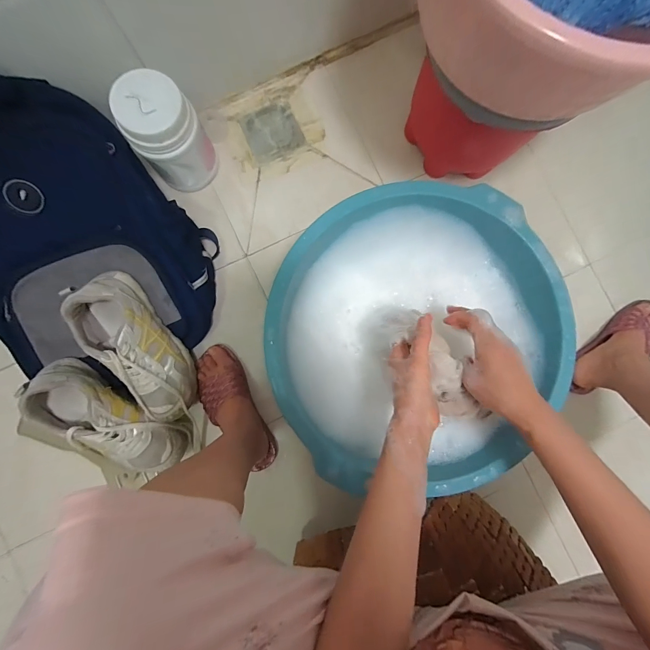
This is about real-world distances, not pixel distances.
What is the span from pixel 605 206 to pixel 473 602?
0.720 meters

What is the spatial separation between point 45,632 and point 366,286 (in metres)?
0.430

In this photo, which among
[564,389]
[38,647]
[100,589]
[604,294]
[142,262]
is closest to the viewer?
[38,647]

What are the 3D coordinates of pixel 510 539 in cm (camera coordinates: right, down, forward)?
(26.6, 30.8, 44.8)

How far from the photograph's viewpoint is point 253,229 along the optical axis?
0.599 m

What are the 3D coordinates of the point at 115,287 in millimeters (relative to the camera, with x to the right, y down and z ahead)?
(-307, -55, 457)

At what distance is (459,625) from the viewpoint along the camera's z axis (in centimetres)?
31.5

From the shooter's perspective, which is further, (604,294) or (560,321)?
(604,294)

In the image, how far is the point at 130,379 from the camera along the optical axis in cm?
47.7

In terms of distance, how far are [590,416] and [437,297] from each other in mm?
446

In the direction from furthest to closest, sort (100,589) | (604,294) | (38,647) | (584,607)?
1. (604,294)
2. (584,607)
3. (100,589)
4. (38,647)

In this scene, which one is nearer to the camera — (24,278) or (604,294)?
(24,278)

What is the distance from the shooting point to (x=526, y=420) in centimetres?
31.6

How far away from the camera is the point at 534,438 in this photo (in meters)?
0.311

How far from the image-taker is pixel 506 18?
0.836 ft

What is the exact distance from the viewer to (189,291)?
522 mm

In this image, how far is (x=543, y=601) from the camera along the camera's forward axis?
341 millimetres

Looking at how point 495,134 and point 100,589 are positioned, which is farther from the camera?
point 495,134

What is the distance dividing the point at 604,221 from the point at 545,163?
0.542 ft

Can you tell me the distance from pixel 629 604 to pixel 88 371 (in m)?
0.700

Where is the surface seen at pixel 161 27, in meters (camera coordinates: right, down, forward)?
(-0.263, -0.481, 0.505)

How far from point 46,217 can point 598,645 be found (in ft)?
2.757

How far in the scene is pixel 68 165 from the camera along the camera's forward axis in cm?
46.1
